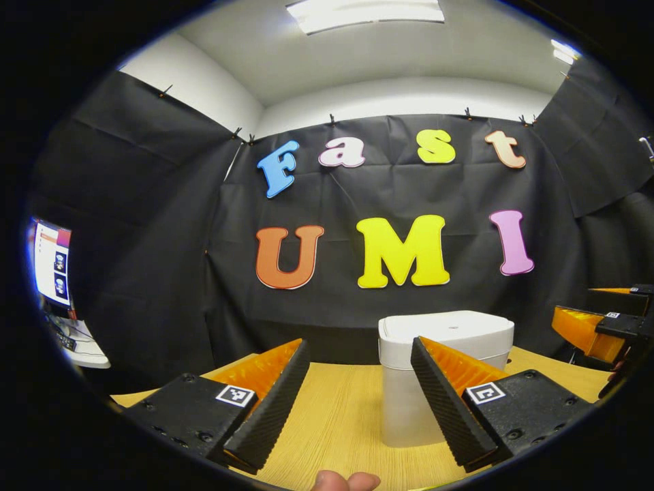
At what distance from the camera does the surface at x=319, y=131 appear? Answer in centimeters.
103.7

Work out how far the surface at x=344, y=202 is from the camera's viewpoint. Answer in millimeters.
864

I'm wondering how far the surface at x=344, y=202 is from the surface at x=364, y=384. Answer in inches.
29.5

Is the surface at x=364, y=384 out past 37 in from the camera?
No

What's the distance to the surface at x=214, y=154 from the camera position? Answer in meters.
0.970

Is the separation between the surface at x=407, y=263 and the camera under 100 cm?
Yes

